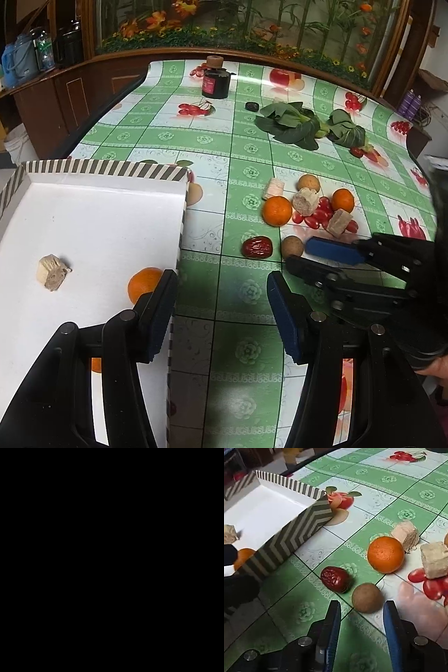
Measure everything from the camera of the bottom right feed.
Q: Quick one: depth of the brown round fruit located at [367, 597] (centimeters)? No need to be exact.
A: 13 centimeters
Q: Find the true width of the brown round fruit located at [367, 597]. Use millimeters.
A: 25 millimeters
